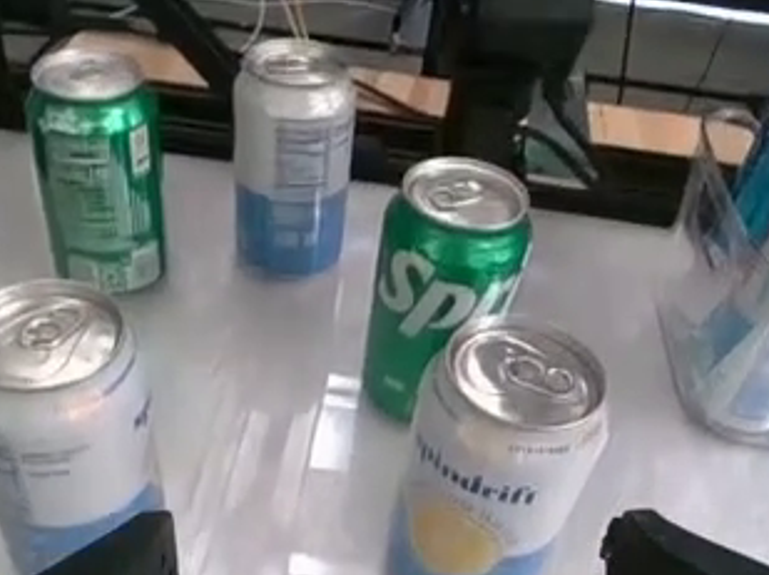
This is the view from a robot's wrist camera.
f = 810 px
Q1. If the camera may only move in a straight line, which of the silver can seen at (51,394) or the blue-silver can seen at (294,95) is the longer trip to bump?
A1. the blue-silver can

Q2. For a time-of-flight sensor at the lens, would the blue-silver can seen at (294,95) or the silver can seen at (51,394) return its echo earlier? Answer the blue-silver can seen at (294,95) or the silver can seen at (51,394).
A2. the silver can

Q3. Approaching the blue-silver can seen at (294,95) to sweep it over to the silver can seen at (51,394): come at it from the left or right, in camera terms?
A3. right

Q4. With the photo rotated by one half turn, is the silver can seen at (51,394) to the left or right of the blue-silver can seen at (294,95)?
A4. right

Q5. In top-left-origin pixel coordinates, would checking whether the y of the silver can seen at (51,394) exceeds the y of the blue-silver can seen at (294,95) return true?
A5. yes

